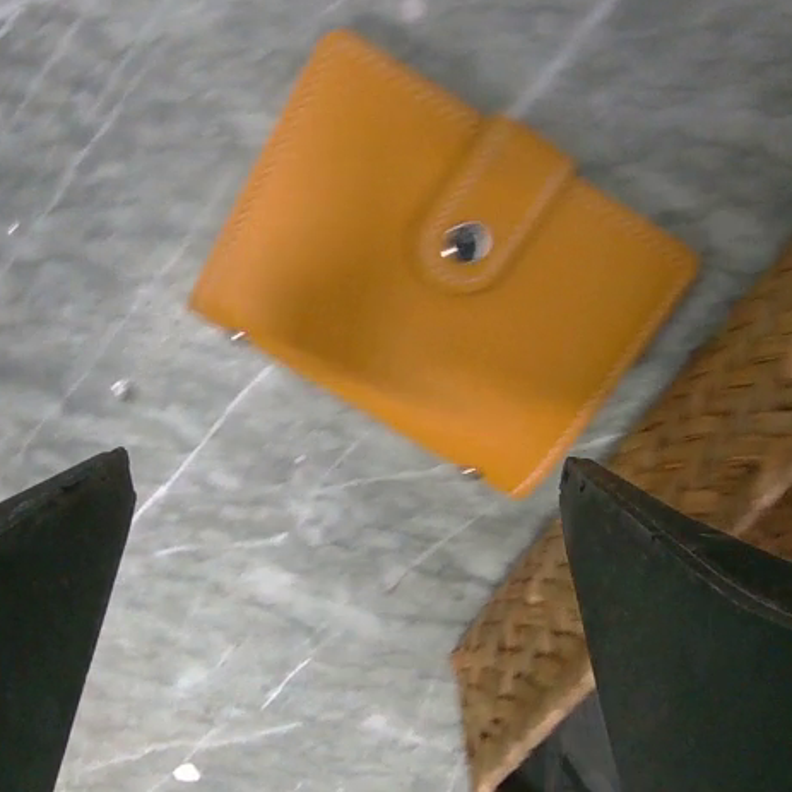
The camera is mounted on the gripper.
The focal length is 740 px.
Input: How much lateral travel brings the tool tip in line with the orange card holder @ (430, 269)? No need to be exact.
Output: right by 20 millimeters
Input: What depth would a depth sensor at the camera report for the orange card holder? No need to be exact.
Output: 176 millimeters
